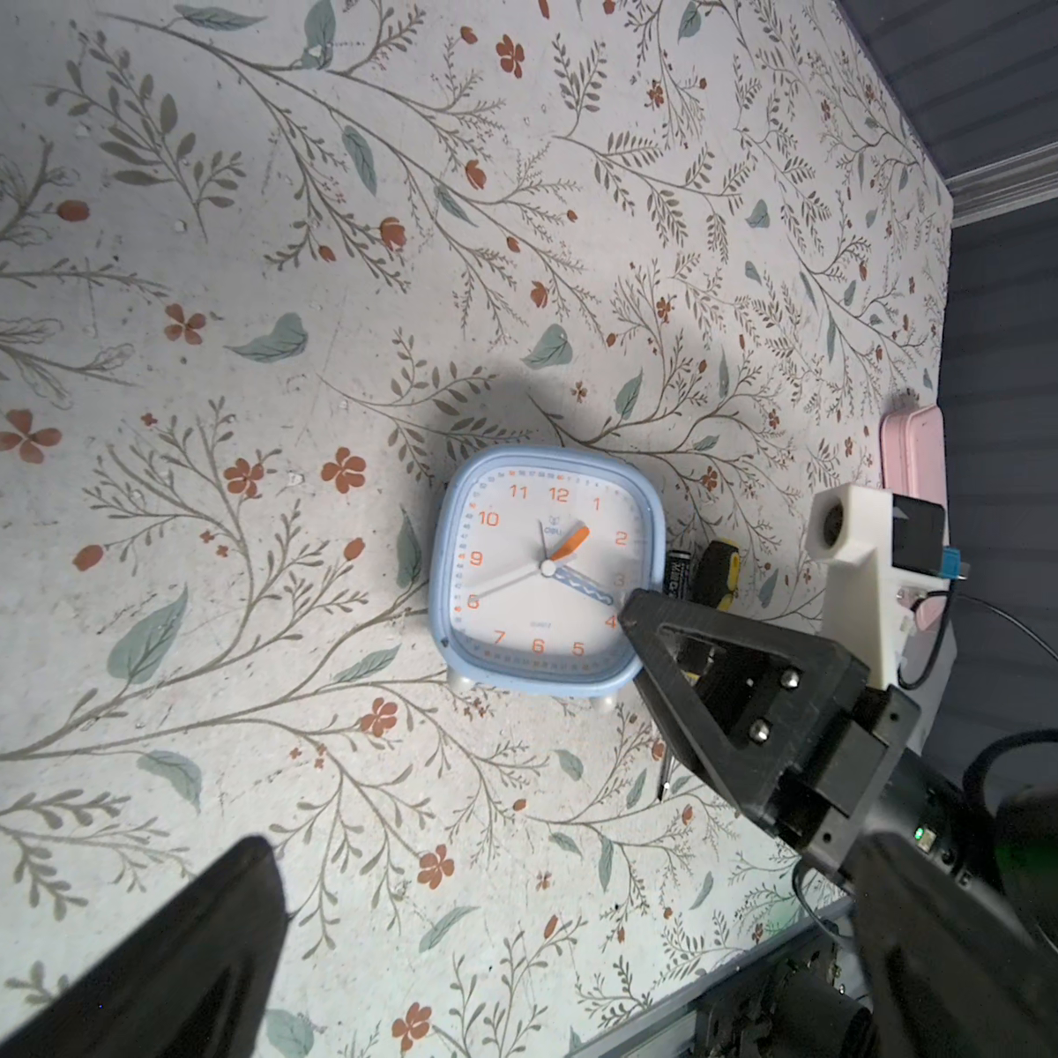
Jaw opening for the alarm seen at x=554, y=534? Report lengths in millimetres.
Something like 88 millimetres.

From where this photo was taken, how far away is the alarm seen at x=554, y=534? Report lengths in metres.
Roughly 0.228 metres from the viewpoint.

